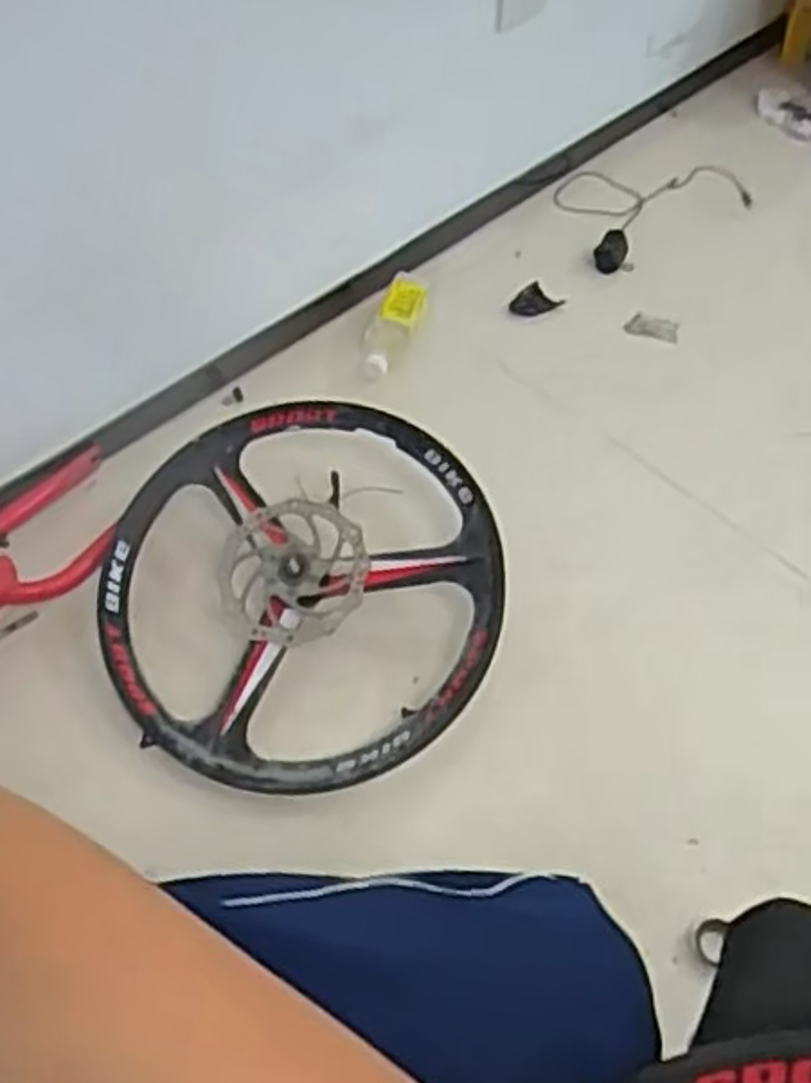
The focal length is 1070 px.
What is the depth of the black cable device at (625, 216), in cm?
162.7
